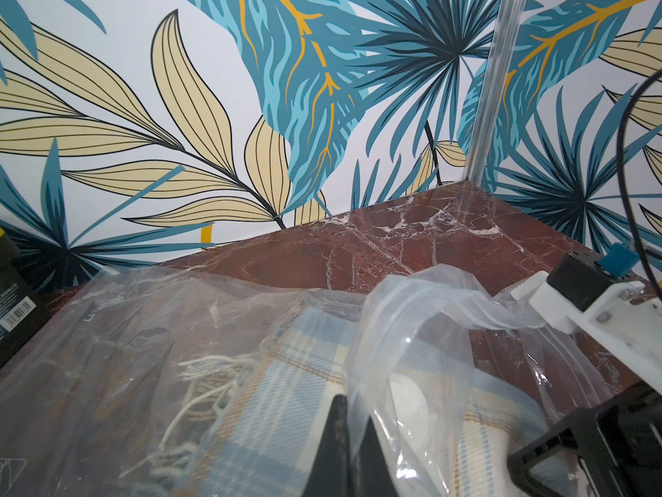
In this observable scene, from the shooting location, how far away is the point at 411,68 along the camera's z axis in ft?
1.829

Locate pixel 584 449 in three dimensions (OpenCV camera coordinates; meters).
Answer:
(0.133, 0.099, 0.138)

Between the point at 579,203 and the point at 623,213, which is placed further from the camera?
the point at 579,203

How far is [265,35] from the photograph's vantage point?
1.455 ft

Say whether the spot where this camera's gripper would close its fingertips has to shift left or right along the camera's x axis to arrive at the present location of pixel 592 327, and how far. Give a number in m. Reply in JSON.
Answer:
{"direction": "right", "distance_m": 0.154}

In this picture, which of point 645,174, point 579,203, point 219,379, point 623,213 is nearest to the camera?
point 219,379

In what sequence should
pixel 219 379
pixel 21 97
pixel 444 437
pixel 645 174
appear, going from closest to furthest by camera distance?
pixel 444 437 < pixel 219 379 < pixel 21 97 < pixel 645 174

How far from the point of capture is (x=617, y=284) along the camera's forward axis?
15.3cm

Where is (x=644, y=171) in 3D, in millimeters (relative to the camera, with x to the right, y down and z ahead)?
(527, -122, 433)

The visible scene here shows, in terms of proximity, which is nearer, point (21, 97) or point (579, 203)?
point (21, 97)

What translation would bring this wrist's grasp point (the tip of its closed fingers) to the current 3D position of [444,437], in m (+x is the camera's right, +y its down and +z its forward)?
(0.080, 0.084, 0.110)

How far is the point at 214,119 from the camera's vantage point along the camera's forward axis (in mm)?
473

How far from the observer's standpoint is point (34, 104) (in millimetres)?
387

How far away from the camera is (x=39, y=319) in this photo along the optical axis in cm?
41.8

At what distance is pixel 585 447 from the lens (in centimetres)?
13.7

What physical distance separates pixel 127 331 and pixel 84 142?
0.263 meters

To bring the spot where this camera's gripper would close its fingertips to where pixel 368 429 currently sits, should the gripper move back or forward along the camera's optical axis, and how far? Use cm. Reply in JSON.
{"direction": "back", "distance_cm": 2.0}

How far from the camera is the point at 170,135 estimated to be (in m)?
0.461

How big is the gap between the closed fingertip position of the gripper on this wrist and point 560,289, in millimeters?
172

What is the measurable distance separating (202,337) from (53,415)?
0.510ft

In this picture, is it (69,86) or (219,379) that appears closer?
(219,379)

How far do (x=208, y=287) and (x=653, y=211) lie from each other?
75.5 cm

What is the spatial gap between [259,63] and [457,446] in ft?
1.752

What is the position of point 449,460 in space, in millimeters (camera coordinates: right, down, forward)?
(85, 142, 194)

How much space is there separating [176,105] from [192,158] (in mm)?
78

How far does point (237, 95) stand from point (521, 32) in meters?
0.592

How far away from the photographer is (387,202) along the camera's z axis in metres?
0.653
